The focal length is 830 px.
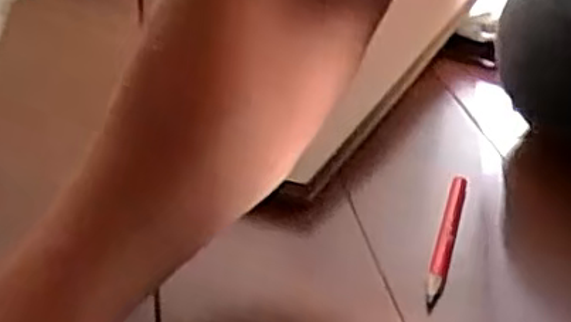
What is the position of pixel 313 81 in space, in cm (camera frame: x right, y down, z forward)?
(1.6, -4.3, 46.2)

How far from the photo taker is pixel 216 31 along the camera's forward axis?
0.431m

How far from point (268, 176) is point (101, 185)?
0.091 meters

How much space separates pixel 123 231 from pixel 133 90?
67mm

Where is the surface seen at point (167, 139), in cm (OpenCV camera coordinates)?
(-5.4, -0.9, 41.7)

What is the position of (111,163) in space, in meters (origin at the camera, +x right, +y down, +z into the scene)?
(-0.077, 0.002, 0.403)

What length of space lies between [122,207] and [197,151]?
0.047 meters

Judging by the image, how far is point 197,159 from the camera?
1.393 feet

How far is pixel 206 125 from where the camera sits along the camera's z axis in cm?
42.7

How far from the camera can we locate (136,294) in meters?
0.403

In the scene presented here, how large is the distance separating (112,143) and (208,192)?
0.169ft

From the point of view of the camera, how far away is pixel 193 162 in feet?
1.389

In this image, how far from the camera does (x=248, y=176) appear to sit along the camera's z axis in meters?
0.442

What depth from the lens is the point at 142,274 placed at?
1.329 ft

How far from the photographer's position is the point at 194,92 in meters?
0.425

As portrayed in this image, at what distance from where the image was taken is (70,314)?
1.240 ft

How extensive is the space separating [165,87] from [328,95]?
0.312ft

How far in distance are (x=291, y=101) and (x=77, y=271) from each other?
5.54 inches
